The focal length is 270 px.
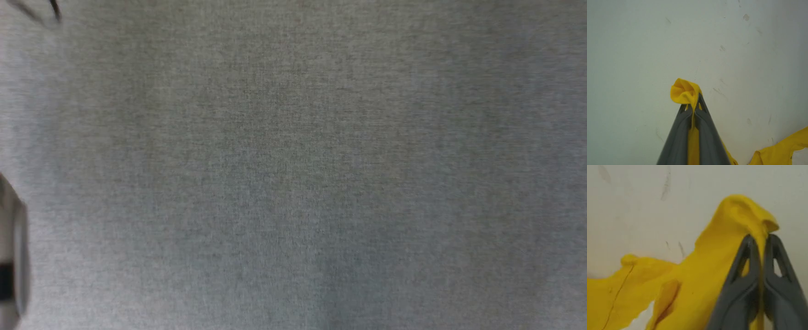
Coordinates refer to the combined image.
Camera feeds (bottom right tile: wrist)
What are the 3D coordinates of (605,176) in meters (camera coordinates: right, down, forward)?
(-0.067, -0.054, 0.217)

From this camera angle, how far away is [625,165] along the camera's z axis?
0.664 feet

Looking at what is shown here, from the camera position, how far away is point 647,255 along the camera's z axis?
0.23m

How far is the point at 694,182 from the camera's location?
0.18 meters

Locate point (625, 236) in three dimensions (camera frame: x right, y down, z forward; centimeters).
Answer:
(-5.5, -1.0, 23.5)

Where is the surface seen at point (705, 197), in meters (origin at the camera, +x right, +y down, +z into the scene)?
(0.005, -0.033, 0.179)

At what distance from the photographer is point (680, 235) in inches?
8.04

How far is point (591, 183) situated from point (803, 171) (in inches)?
6.49

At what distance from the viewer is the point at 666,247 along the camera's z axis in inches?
8.52

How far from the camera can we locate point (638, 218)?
218 millimetres

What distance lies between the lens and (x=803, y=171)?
0.14m

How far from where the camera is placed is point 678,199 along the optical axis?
19.1 cm

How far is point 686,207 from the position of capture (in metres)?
0.19
